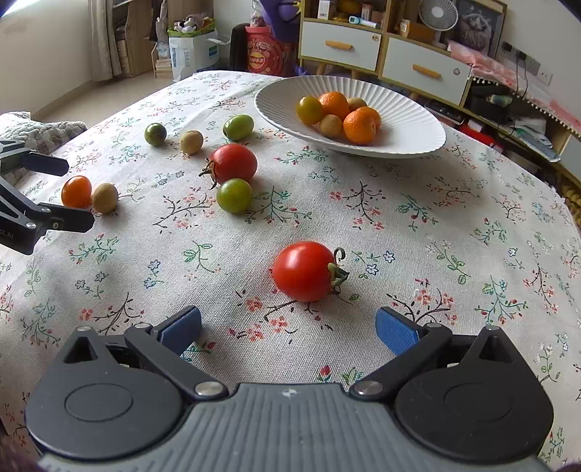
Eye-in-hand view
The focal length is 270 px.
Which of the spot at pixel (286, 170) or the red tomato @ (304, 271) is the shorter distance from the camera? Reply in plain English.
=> The red tomato @ (304, 271), by the look of it.
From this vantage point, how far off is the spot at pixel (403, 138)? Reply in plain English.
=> It's about 10.2 inches away.
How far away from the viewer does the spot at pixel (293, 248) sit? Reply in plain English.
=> That's 6.1 inches.
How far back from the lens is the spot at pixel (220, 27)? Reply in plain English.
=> Its depth is about 50.0 inches.
